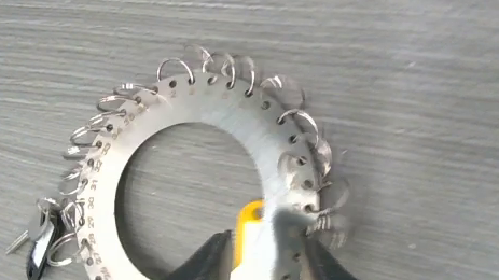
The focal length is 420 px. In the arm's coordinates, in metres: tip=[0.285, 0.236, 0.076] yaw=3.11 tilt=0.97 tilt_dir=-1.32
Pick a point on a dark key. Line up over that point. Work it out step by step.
Dark key: at (39, 255)
Spot straight below the gripper: (311, 239)
Offset right in the picture: about -0.169 m
Offset up in the picture: about -0.014 m
Picture right, in the arm's axes = (cos(yaw), sin(yaw)) = (cos(3.11), sin(3.11)) = (-1.000, 0.032)
Picture up, in the arm's axes = (-sin(yaw), cos(yaw)) = (-0.032, -1.000)
Move = offset right * picture right + offset up * picture up = -0.169 * (-1.000, 0.032) + (-0.014) * (-0.032, -1.000) = (0.169, 0.009) m
Target = tip + move = (0.285, 0.236) + (0.169, 0.009) = (0.454, 0.245) m
Distance to move = sqrt(0.169^2 + 0.009^2) = 0.169 m
Already lined up (within 0.02 m)? 0.169 >= 0.02, so no
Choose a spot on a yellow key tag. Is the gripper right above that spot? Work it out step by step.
Yellow key tag: at (248, 221)
Spot straight below the gripper: (311, 239)
Offset right in the picture: about -0.032 m
Offset up in the picture: about 0.008 m
Picture right, in the arm's axes = (cos(yaw), sin(yaw)) = (cos(3.11), sin(3.11)) = (-1.000, 0.032)
Picture up, in the arm's axes = (-sin(yaw), cos(yaw)) = (-0.032, -1.000)
Move = offset right * picture right + offset up * picture up = -0.032 * (-1.000, 0.032) + 0.008 * (-0.032, -1.000) = (0.032, -0.009) m
Target = tip + move = (0.285, 0.236) + (0.032, -0.009) = (0.317, 0.227) m
Distance to move = sqrt(0.032^2 + (-0.009)^2) = 0.033 m
Lined up (within 0.02 m)? 0.033 >= 0.02, so no
